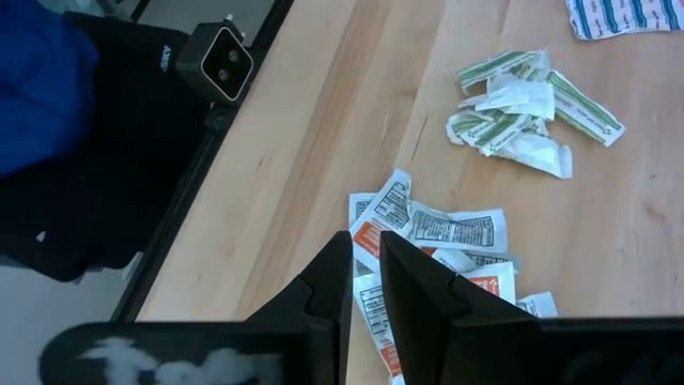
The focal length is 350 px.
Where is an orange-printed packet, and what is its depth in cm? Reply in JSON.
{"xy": [383, 217], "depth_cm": 21.6}
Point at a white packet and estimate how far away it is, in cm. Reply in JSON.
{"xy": [538, 304], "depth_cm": 17.8}
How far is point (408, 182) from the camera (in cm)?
22.1
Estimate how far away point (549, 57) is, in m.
0.234
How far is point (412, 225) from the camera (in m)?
0.208
